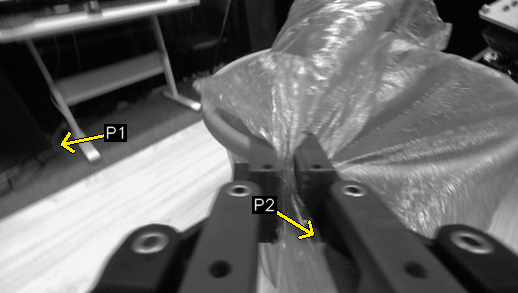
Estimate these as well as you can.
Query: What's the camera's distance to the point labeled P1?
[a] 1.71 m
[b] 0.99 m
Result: a
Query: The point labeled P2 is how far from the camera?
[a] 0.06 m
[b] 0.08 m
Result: b
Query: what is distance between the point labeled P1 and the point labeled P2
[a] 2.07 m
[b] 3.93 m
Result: a
